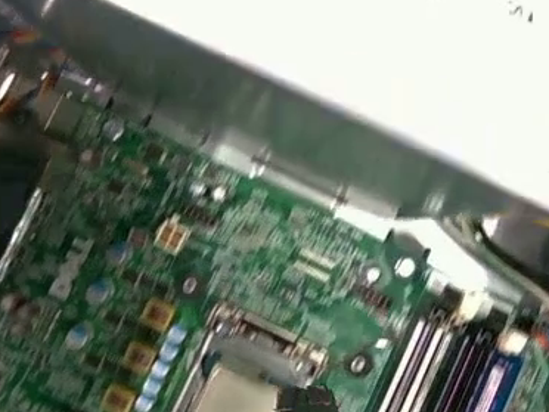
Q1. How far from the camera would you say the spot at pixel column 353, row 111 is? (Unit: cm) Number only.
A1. 10.1

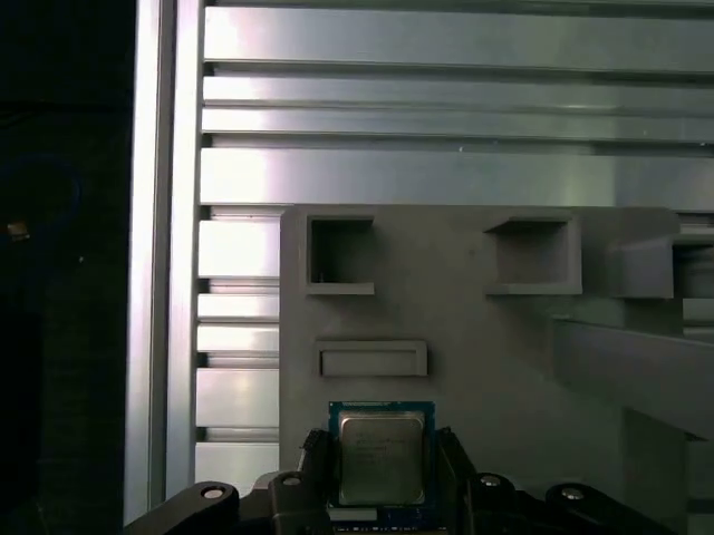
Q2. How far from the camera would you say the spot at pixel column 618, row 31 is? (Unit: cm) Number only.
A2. 24.8

